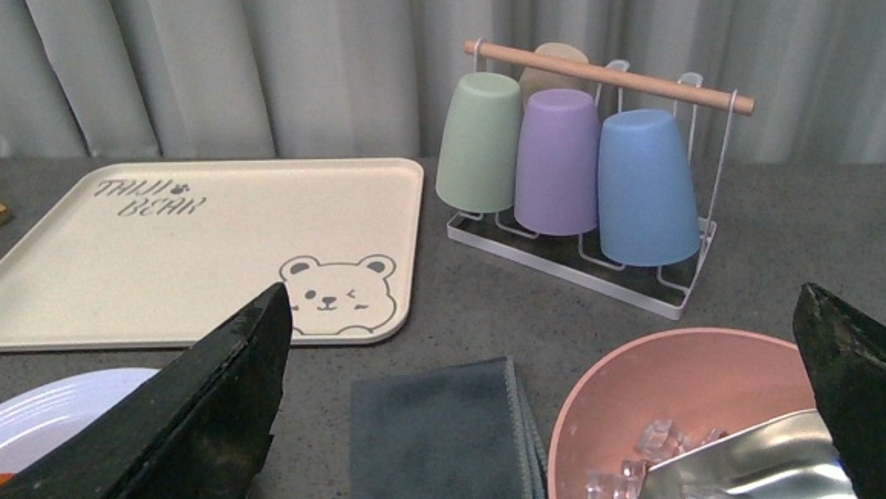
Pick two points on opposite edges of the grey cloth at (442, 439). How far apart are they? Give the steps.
Actual span ≈ 12.5 cm
Edges: (351, 439), (539, 439)
Apparent span = 539 - 351 = 188 px
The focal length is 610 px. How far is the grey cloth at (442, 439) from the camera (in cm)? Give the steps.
Depth = focal length * actual span / apparent span = 610 * 12.5 / 188 = 40.6 cm
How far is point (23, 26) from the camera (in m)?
0.659
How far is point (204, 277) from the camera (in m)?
0.556
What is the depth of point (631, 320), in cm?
50.2
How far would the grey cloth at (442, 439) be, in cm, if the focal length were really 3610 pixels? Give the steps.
Depth = focal length * actual span / apparent span = 3610 * 12.5 / 188 = 240.0 cm
